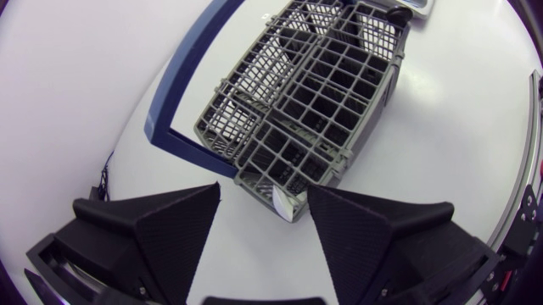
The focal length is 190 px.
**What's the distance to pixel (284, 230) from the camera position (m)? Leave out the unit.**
0.244

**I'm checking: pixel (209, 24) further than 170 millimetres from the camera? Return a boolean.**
false

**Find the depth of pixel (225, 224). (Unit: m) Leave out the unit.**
0.289

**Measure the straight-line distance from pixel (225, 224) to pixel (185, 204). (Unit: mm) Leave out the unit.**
254

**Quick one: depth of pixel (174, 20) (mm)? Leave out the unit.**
484

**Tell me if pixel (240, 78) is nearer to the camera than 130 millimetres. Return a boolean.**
false

